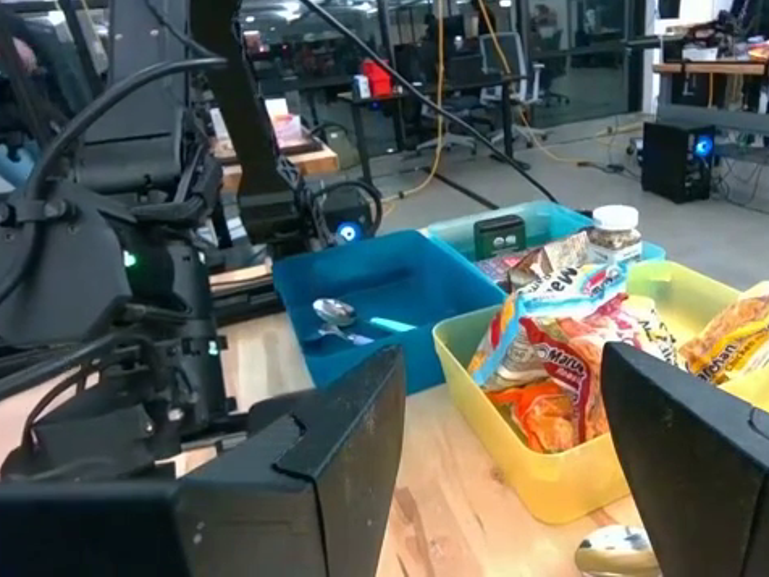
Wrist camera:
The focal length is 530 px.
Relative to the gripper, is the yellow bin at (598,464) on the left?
no
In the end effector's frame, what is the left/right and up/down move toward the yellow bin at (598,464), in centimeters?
To line the gripper up with the yellow bin at (598,464) in its own frame, it should move 7.1cm right and 15.8cm down.
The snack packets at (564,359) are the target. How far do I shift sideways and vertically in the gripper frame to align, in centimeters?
The sideways and vertical offset from the gripper's axis to the snack packets at (564,359) is 5.5cm right and 11.3cm down.
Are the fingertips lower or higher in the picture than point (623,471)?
The fingertips are higher in the picture.
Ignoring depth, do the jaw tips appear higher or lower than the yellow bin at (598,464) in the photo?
In the photo, the jaw tips appear higher than the yellow bin at (598,464).
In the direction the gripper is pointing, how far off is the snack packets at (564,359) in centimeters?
For the fingertips to be even with the snack packets at (564,359), the arm must advance 21.0cm.
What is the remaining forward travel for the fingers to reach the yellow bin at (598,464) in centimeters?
Along the gripper's pointing direction, the yellow bin at (598,464) lies ahead of the fingertips by 16.2cm.
